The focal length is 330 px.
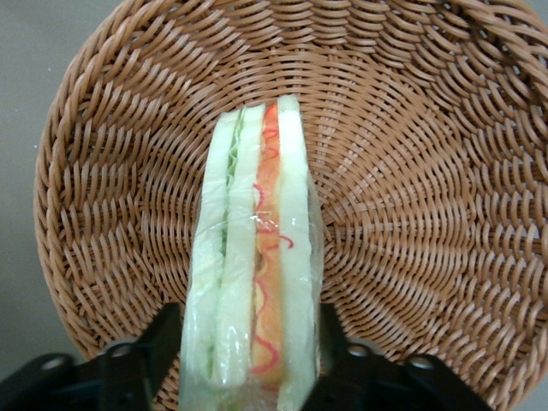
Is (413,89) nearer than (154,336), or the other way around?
(154,336)

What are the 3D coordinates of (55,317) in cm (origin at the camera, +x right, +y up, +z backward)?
(-17.2, -8.3, -25.6)

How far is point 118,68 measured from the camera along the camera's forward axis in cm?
16.9

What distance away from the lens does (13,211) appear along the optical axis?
24.1 cm

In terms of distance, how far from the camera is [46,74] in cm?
21.9

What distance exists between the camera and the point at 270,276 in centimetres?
12.9

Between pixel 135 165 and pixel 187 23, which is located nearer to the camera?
pixel 187 23

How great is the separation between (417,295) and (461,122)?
0.365 ft

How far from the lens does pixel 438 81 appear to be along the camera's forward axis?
18.3cm

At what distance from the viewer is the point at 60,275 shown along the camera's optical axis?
189 mm

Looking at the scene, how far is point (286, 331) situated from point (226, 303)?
0.025 meters

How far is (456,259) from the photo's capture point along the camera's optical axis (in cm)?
21.0

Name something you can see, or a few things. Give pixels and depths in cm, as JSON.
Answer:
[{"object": "sandwich", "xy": [253, 258], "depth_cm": 13.2}]

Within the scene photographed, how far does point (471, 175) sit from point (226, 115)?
152 millimetres

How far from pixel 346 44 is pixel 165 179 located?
0.454 feet

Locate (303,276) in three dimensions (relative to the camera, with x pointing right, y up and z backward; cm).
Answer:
(1.1, -2.6, -13.0)

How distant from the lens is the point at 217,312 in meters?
0.123

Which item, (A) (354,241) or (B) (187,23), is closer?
(B) (187,23)
